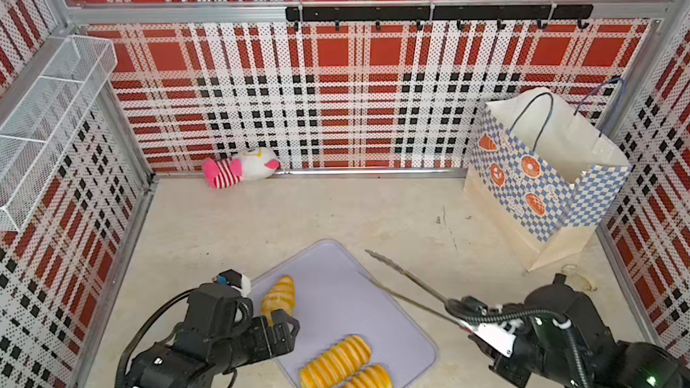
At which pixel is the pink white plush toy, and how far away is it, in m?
(219, 173), 1.151 m
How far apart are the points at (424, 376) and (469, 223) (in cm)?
41.0
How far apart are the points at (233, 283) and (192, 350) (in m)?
0.145
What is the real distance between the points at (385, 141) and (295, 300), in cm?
49.9
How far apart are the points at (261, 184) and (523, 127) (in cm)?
64.2
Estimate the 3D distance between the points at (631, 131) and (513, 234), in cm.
39.0
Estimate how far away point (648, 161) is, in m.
1.014
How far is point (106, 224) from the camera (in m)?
1.090
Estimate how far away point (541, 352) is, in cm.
57.8
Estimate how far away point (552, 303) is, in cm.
52.1
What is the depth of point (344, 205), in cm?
118.5
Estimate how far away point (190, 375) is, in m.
0.535
